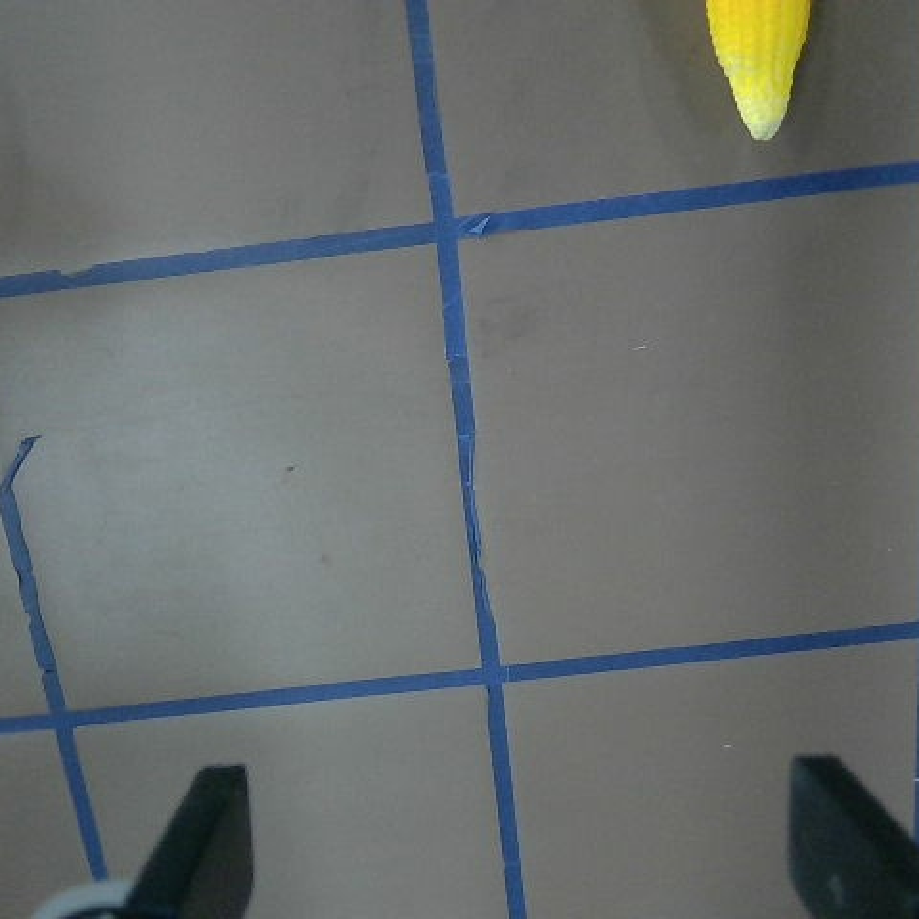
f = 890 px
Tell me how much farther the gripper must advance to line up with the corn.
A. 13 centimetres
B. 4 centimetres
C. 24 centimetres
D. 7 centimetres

C

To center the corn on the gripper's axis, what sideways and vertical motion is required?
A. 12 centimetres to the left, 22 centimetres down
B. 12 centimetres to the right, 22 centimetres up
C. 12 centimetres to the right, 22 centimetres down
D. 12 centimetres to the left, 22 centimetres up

B

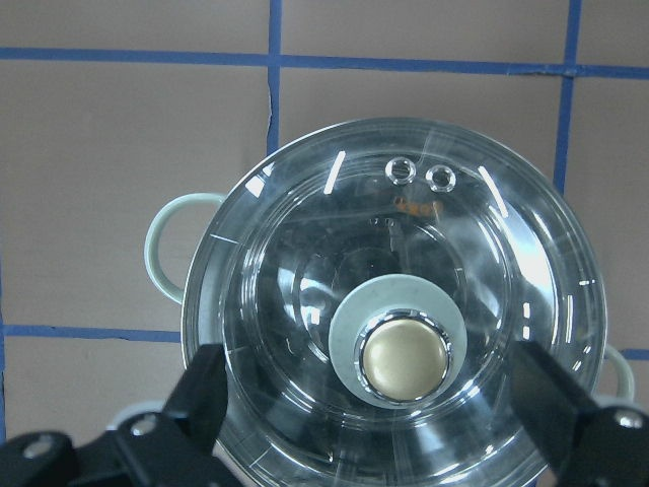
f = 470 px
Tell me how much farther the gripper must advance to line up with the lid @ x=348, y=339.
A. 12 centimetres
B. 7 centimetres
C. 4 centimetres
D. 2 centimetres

B

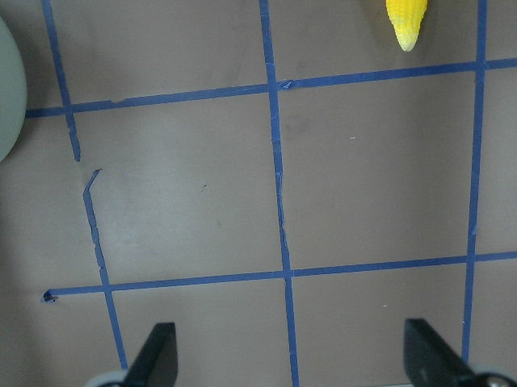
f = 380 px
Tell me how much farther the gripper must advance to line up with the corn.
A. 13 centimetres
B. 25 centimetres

B

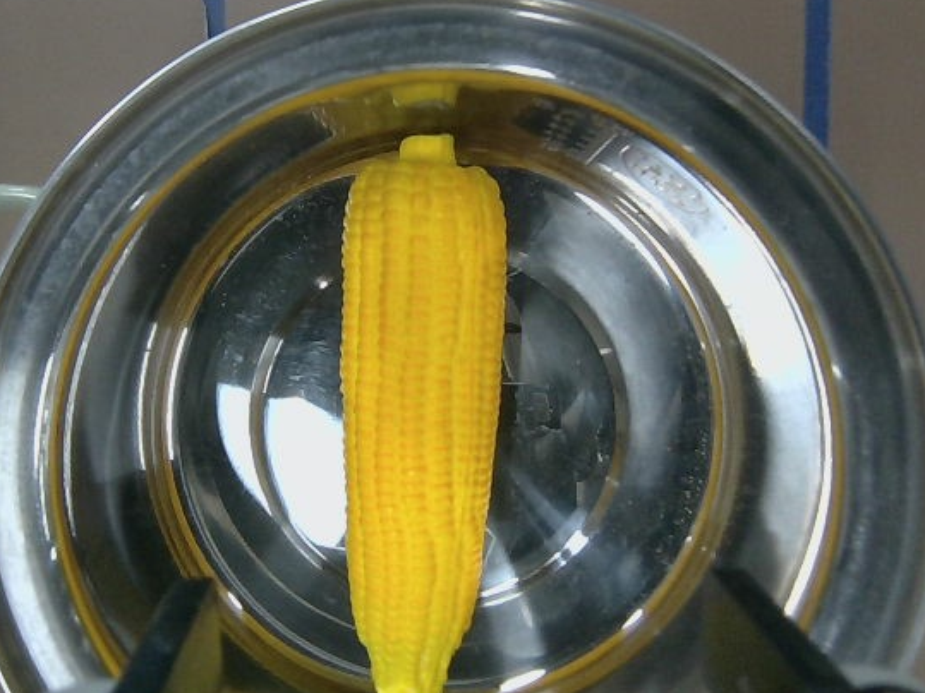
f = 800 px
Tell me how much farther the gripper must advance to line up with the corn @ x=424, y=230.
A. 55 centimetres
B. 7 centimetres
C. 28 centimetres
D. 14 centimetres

B

